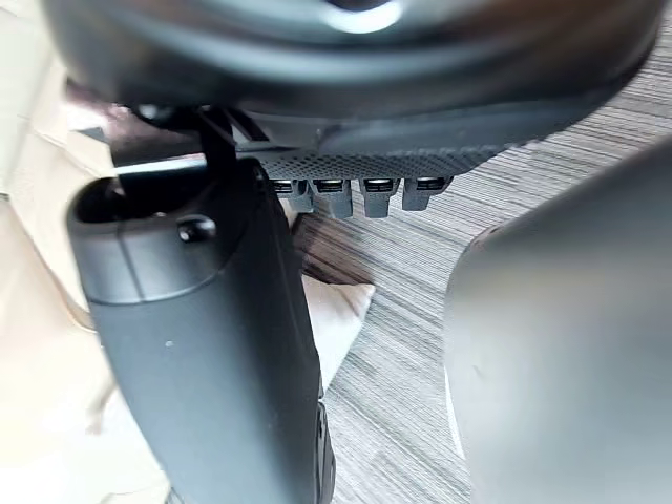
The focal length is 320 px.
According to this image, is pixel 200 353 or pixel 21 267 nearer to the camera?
pixel 200 353

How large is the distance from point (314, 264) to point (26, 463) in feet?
2.11

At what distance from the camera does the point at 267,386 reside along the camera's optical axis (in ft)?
0.16

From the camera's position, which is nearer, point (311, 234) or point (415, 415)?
point (415, 415)

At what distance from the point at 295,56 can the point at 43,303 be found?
731 millimetres

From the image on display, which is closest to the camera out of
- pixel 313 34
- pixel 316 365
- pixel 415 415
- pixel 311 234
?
pixel 313 34

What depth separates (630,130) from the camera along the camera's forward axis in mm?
510

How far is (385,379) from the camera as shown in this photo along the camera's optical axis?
0.65m

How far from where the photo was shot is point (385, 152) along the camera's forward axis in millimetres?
56

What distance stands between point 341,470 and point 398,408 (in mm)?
189

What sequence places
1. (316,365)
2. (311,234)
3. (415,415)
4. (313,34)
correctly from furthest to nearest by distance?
(311,234) > (415,415) > (316,365) > (313,34)

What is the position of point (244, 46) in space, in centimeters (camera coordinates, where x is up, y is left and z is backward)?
(2.5, 1.2, -3.8)

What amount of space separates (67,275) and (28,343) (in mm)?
145

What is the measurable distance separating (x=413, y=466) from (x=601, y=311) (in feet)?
2.27

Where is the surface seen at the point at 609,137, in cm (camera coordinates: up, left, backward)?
(19.9, -44.1, -52.3)

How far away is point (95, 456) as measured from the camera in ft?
1.96

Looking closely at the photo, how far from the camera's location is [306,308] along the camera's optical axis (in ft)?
0.25

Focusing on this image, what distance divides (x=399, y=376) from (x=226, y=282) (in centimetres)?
65.7

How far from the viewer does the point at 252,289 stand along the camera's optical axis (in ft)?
0.15

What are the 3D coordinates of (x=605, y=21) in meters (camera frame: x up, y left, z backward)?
(0.031, -0.034, -0.040)

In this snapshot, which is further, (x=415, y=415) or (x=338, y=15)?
(x=415, y=415)

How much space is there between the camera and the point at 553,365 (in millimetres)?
46

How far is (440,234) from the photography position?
642 mm
